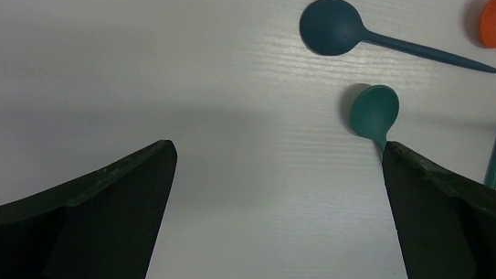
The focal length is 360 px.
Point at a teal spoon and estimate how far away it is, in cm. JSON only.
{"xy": [374, 108], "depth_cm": 26.9}
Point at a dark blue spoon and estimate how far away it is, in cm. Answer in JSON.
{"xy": [332, 26], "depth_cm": 25.7}
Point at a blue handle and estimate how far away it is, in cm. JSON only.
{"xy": [405, 47], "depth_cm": 27.7}
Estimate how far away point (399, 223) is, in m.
0.128
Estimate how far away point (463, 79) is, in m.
0.295
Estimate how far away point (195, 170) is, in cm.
25.5
